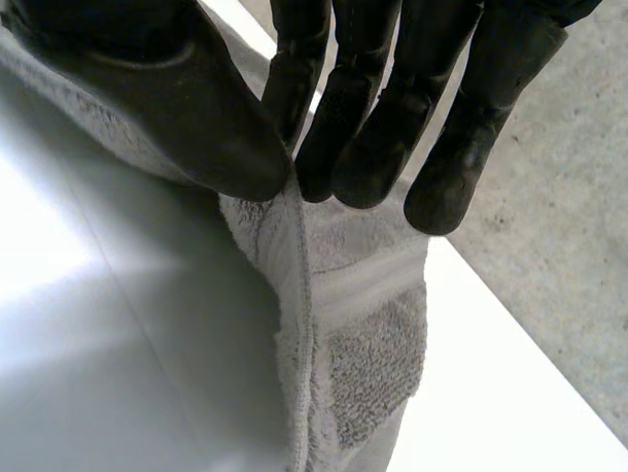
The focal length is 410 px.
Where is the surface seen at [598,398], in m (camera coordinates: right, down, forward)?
(0.377, 0.215, 0.537)

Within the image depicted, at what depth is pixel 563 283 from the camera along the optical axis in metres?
0.552

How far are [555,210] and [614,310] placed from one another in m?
0.146

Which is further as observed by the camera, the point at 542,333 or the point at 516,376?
the point at 542,333

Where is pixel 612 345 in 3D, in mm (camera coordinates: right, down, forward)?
(387, 143, 527)

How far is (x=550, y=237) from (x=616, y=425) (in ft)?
0.834

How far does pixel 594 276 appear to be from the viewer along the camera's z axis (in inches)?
20.96

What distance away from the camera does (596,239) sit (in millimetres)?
530

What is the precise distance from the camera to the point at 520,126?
0.570 m

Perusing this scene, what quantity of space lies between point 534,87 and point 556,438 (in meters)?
0.440

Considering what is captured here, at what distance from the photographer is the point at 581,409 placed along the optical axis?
1.651ft

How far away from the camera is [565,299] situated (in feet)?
1.809

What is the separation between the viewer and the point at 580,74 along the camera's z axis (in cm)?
53.0

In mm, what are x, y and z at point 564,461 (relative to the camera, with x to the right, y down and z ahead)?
(226, 203, 366)

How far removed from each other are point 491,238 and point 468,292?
0.114m

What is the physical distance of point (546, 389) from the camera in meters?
0.472

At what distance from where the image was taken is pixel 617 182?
0.515m

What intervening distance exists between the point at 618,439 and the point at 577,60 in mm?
497

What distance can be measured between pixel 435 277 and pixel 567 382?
0.254 m

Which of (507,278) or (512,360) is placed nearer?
(512,360)
